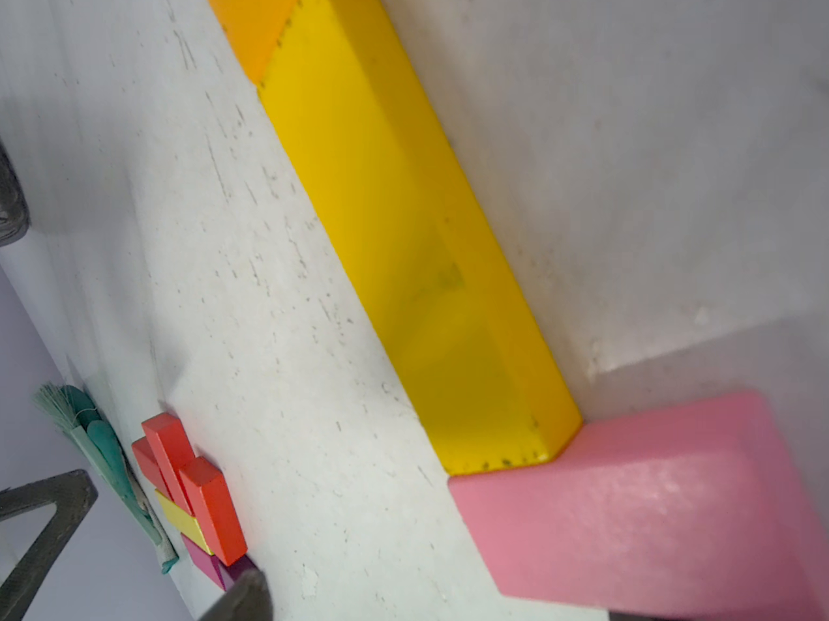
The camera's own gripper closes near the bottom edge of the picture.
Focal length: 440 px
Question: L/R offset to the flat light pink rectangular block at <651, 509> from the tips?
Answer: 0.033 meters to the right to line up with the flat light pink rectangular block at <651, 509>.

